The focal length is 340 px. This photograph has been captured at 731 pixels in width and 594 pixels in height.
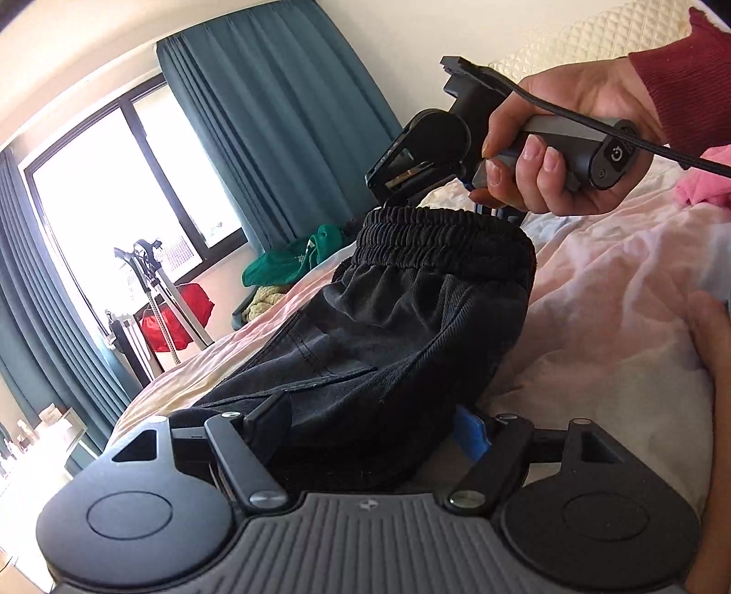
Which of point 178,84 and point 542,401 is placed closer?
point 542,401

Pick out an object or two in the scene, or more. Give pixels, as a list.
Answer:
- waistband (438, 238)

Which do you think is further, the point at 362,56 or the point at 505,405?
the point at 362,56

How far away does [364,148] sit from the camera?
2.040 metres

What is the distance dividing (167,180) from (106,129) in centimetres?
70.4

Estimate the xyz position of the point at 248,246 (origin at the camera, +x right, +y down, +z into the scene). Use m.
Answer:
(-0.725, -0.439, 1.908)

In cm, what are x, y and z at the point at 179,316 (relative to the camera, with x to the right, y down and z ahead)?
(-77.7, -1.5, 123.7)

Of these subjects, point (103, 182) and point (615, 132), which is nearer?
point (615, 132)

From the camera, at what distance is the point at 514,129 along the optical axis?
7.16 inches

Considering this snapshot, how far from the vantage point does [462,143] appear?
0.666 ft

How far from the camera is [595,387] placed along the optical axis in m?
0.152

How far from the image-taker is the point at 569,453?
0.073 meters

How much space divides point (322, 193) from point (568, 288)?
190.6 centimetres

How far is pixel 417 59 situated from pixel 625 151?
2.140 m

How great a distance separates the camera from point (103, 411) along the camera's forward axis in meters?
1.476

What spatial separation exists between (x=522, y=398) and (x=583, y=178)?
0.133 m

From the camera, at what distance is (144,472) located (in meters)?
0.061

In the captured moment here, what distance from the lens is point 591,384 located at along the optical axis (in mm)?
156
